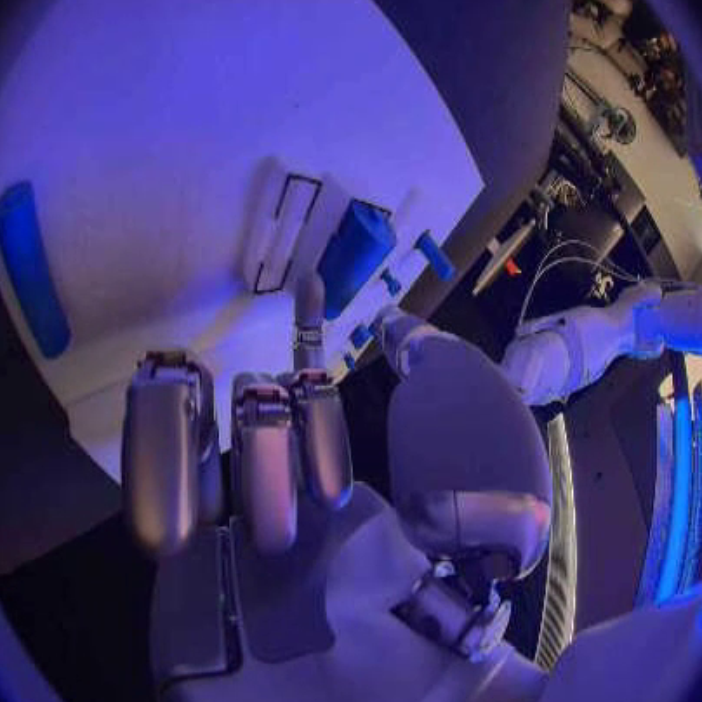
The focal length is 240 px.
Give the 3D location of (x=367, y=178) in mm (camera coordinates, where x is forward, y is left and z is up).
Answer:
(121, -10, 80)

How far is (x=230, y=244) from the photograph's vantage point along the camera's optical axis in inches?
3.77

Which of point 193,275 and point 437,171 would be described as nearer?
point 193,275

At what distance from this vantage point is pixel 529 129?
0.21 metres

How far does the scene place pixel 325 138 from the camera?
8.7cm

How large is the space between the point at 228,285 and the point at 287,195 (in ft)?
0.17

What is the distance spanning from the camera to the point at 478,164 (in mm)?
195

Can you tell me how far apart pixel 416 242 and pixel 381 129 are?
0.425ft

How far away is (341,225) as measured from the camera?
110 mm

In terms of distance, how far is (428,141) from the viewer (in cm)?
12.7

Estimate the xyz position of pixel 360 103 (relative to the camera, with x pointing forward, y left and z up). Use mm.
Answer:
(83, -4, 89)

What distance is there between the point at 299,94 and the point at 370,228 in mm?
58

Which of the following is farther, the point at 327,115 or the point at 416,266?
the point at 416,266

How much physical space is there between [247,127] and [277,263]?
0.05 m

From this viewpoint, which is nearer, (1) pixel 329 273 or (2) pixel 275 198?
(2) pixel 275 198

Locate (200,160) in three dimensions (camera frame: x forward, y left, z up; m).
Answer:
(0.061, 0.052, 0.053)

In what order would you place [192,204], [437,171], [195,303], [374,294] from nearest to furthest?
[192,204] < [195,303] < [437,171] < [374,294]

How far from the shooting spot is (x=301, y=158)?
0.09m

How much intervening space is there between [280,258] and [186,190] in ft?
0.17

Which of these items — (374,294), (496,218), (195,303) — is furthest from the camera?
(496,218)

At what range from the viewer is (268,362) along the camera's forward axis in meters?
0.20

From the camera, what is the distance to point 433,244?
0.21m

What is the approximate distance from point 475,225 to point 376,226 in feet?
1.11
